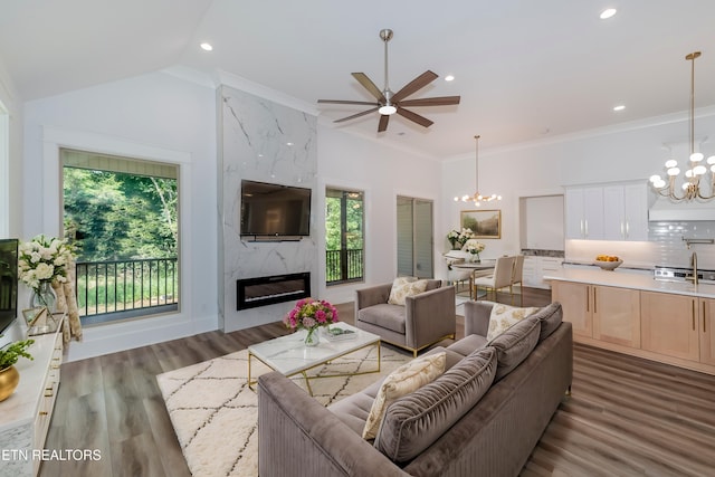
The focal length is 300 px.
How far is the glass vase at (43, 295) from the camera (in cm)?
258.8
